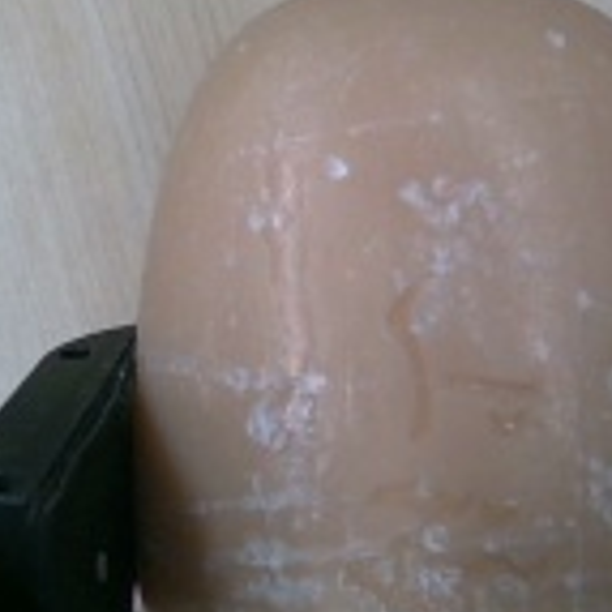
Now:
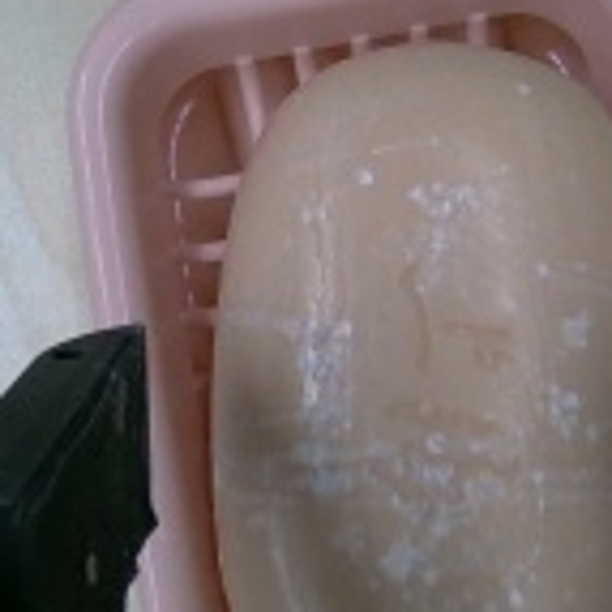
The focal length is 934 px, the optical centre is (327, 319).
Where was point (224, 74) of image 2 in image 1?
out of view
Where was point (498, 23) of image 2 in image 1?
out of view
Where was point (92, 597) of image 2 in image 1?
on the gripper
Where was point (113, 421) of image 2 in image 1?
on the gripper
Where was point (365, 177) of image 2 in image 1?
moved
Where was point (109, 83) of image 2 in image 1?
out of view
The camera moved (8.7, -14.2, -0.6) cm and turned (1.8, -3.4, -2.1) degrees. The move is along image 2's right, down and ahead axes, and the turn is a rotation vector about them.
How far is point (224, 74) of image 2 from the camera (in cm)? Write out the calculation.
Same point in image 1: out of view, so can't triangulate
Depth ≈ 13.6 cm
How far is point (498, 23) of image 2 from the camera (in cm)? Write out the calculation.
Same point in image 1: out of view, so can't triangulate
Depth ≈ 13.4 cm
